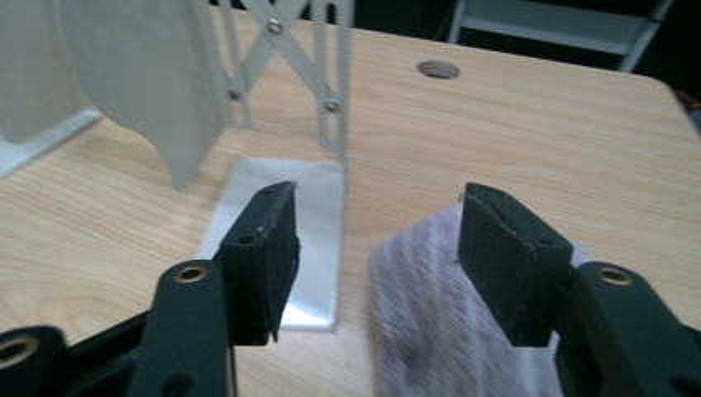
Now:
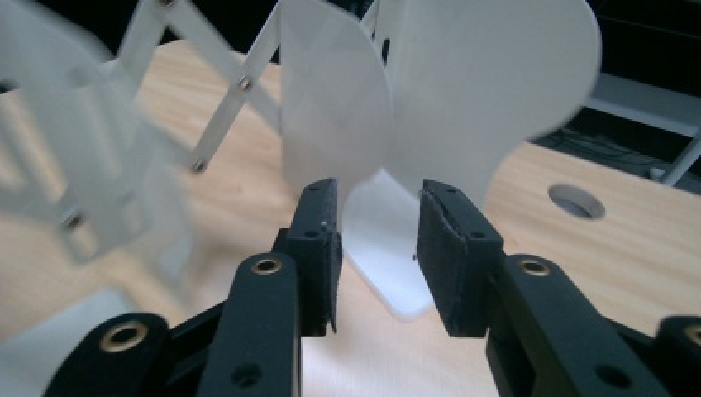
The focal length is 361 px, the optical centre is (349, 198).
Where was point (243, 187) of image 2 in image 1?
hidden
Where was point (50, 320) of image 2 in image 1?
[19, 162]
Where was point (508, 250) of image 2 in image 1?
[372, 100]
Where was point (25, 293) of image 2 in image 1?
out of view
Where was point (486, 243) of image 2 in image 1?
on the gripper
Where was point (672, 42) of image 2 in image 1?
out of view
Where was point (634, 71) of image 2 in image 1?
out of view
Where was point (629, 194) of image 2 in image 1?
[485, 62]
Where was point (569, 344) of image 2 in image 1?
on the gripper
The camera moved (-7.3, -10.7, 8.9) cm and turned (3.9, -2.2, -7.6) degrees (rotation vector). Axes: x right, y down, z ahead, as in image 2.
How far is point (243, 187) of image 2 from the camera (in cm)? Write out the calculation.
In image 1: hidden, so can't triangulate
Depth ≈ 29.2 cm
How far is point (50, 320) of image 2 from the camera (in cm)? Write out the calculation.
In image 1: (19, 162)
Lens distortion: small
With the camera's turn undone = (19, 162) rotated by (-3.9, 2.2, 7.6) degrees = (52, 147)
Disparity in y = 147 − 320 = -173 px
Pixels from centre = 147 − 198 = -51 px
Depth = (focal length × move down − pixels from centre × move ahead) ÷ disparity = (361 × (-10.7) − (-51) × 8.9) ÷ (-173) = (-3862.7 − (-453.9)) ÷ (-173) = -3408.8 ÷ (-173) = 19.7 cm
